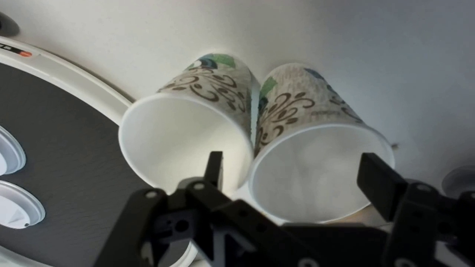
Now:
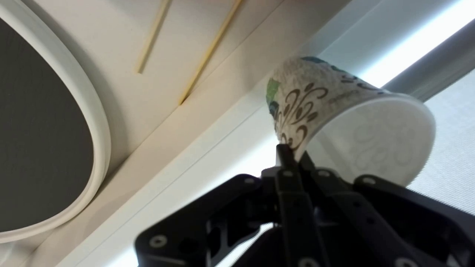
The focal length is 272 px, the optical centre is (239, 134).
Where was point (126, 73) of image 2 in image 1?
hidden
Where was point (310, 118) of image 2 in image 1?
moved
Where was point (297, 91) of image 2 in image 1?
moved
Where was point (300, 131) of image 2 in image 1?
moved
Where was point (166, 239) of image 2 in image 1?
on the gripper
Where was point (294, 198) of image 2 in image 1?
on the gripper
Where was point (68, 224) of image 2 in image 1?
out of view
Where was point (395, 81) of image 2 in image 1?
out of view
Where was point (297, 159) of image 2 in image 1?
on the gripper
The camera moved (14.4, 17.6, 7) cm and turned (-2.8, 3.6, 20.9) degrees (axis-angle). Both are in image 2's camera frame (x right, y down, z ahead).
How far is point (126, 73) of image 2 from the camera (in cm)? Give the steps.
Same point in image 1: hidden, so can't triangulate
Estimated depth ≈ 32.3 cm
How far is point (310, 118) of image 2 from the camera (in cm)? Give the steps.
Same point in image 1: it moved, so can't triangulate
Estimated depth ≈ 15.0 cm
